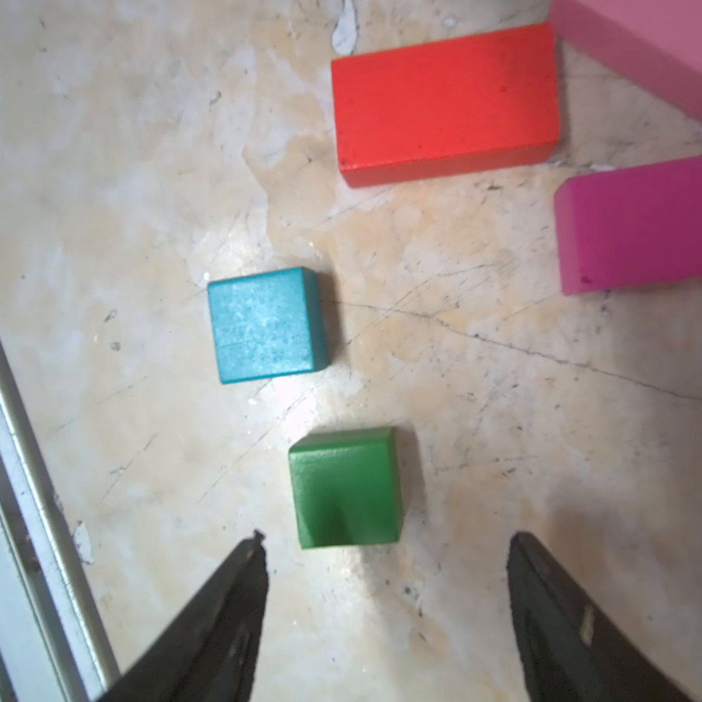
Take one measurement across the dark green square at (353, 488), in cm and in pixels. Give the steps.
True span ≈ 3.2 cm
Opposite edges: (292, 494), (400, 484)
Apparent span = √((400 − 292)² + (494 − 484)²) = 108 px
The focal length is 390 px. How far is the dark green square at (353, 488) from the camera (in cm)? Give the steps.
Depth = focal length × true span ÷ apparent span = 390 × 3.2 ÷ 108 = 11.6 cm
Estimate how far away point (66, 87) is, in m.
0.140
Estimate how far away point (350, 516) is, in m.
0.116
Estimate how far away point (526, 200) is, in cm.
12.1
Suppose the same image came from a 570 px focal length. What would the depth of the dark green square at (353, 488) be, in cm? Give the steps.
Depth = focal length × true span ÷ apparent span = 570 × 3.2 ÷ 108 = 16.9 cm
